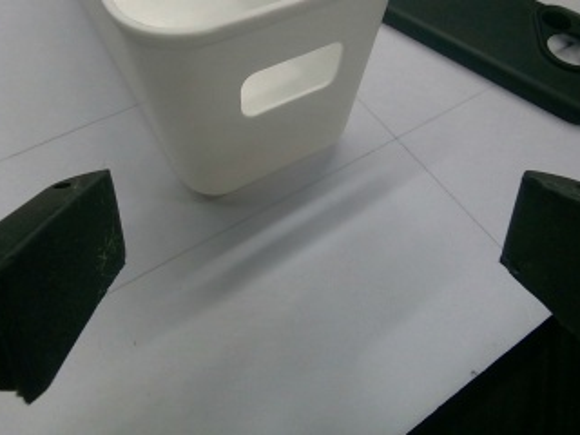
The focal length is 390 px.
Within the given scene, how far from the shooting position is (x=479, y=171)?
19.9 centimetres

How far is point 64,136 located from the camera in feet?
0.651

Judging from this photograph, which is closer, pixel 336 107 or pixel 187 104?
pixel 187 104

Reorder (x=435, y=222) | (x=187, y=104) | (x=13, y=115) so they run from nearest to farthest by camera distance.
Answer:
1. (x=187, y=104)
2. (x=435, y=222)
3. (x=13, y=115)

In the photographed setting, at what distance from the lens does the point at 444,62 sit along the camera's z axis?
0.238m

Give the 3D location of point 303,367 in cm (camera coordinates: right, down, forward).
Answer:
(0.5, 5.7, 14.9)

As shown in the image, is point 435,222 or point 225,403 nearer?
point 225,403

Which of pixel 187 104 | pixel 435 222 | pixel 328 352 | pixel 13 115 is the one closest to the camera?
pixel 187 104

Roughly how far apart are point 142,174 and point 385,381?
142 mm

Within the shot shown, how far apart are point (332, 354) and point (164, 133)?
4.17 inches

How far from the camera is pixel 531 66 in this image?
221mm

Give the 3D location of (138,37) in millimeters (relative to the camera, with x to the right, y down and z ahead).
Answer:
(-39, -47, 100)

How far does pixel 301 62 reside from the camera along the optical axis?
0.232 m

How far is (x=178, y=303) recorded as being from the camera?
159mm

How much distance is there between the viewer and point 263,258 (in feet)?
0.559

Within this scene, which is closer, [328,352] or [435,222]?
[328,352]

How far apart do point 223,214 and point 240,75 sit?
2.94 inches

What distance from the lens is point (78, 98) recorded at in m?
0.211

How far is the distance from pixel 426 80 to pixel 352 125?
0.059 m

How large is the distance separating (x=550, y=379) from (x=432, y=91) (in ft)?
0.508

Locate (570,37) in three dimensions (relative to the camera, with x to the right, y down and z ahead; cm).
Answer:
(16.9, -10.9, 23.6)

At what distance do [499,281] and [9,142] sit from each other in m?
0.242

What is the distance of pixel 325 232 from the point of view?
17.8 centimetres
